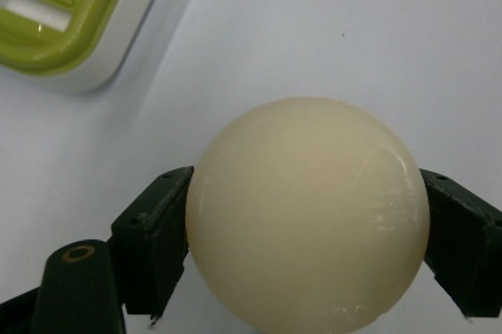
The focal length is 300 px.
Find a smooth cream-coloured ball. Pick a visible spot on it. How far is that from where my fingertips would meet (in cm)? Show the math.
Where the fingertips would meet: at (299, 187), depth ≈ 11.4 cm
Smooth cream-coloured ball: at (308, 208), depth ≈ 7.5 cm
Ahead = object depth − fingertip depth = 7.5 − 11.4 = -3.9 cm
Right of the fingertips ≈ -0.1 cm
Down from the fingertips ≈ 0.3 cm
Total distance = √(ahead² + right² + down²) = √((-3.9)² + (-0.1)² + 0.3²) = 3.9 cm
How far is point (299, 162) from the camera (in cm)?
7.5
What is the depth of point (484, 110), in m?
0.150
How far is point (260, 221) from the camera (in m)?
0.076
